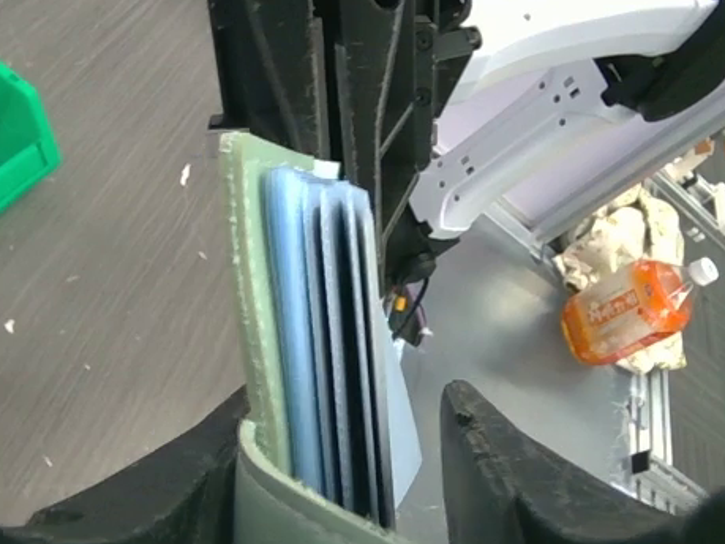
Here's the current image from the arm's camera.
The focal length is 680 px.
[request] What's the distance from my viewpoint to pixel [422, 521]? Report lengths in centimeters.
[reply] Depth: 63.9 centimeters.
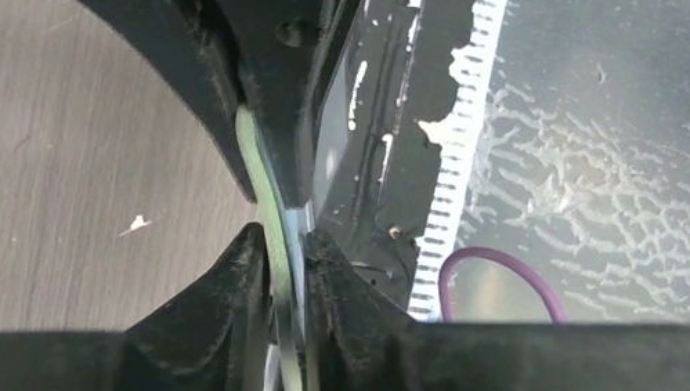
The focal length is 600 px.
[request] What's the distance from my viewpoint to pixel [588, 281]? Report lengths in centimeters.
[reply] Depth: 51.4 centimeters.
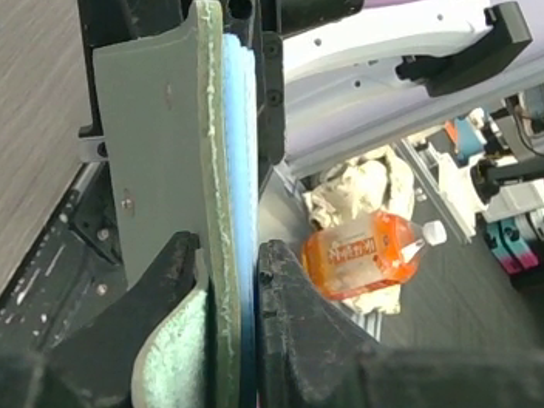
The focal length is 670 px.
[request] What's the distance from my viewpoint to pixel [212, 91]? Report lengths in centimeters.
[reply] Depth: 11.5 centimeters.
